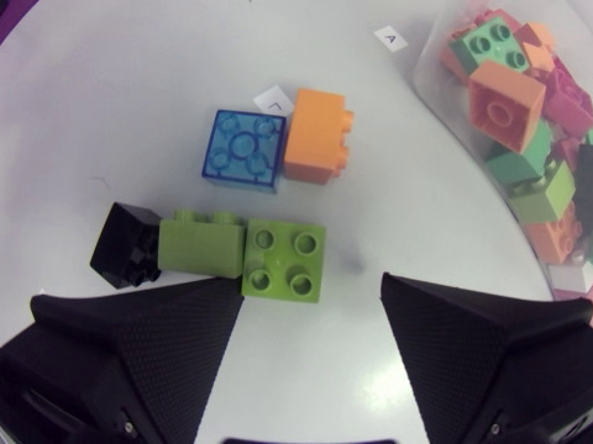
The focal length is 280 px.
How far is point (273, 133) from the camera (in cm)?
11.5
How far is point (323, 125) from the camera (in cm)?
10.3
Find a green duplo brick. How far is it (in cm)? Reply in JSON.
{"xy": [540, 197], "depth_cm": 10.4}
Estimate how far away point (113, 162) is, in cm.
12.5
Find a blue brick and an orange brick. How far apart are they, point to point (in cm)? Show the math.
Blue brick: pixel (246, 139), depth ≈ 11.3 cm
Orange brick: pixel (315, 158), depth ≈ 10.1 cm
Offset in the image plane ≈ 3.1 cm
Depth offset = 11.3 - 10.1 = 1.2 cm
Total distance = sqrt(offset in the image plane^2 + depth offset^2) = sqrt(3.1^2 + 1.2^2) = 3.3 cm
